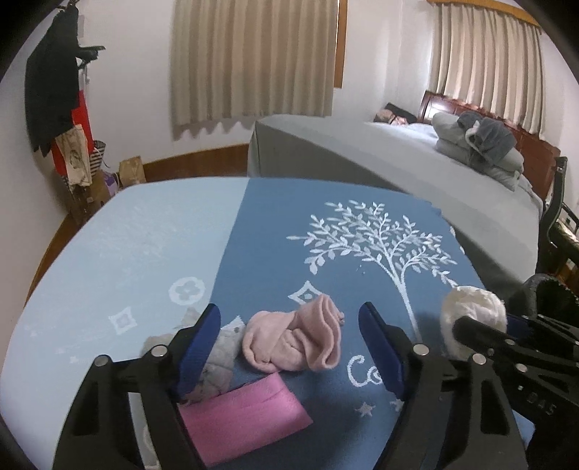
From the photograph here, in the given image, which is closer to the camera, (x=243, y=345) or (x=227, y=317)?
(x=243, y=345)

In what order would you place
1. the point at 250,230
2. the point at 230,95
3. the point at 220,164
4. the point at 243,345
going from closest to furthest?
1. the point at 243,345
2. the point at 250,230
3. the point at 230,95
4. the point at 220,164

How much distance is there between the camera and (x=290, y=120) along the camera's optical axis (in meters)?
1.185

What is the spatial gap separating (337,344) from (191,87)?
1.967 metres

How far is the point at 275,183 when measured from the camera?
1.121 ft

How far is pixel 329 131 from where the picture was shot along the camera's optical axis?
1.017m

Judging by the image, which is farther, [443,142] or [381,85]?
[381,85]

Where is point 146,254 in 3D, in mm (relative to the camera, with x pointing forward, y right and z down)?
(207, -158, 8)

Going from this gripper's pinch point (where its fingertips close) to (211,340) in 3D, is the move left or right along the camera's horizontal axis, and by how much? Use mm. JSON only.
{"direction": "left", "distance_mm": 37}

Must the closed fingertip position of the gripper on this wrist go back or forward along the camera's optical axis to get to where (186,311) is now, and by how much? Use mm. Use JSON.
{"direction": "forward", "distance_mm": 30}

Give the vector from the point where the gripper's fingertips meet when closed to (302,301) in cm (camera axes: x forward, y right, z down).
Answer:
(4.7, 1.1, 1.0)

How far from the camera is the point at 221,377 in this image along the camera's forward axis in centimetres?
10.2

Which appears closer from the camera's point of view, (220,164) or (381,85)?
(220,164)

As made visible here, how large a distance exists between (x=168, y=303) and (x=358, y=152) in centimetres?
81.0

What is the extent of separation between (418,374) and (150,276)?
0.220 metres

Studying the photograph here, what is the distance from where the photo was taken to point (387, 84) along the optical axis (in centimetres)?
208.9

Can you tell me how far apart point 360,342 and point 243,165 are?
81.16 inches

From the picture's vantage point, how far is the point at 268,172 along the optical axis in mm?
1389

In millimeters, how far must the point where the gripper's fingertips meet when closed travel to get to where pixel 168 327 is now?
100

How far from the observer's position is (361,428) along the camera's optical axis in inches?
3.86

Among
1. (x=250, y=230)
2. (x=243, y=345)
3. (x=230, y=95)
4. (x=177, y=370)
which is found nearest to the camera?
(x=177, y=370)

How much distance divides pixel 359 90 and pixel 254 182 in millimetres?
2566

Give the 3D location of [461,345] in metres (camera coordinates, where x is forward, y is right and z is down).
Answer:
(0.106, 0.117, 0.068)

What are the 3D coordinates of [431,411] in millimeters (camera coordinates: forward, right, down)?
(39, 39, 46)

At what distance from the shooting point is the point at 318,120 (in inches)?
50.43

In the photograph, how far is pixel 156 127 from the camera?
1.419 meters
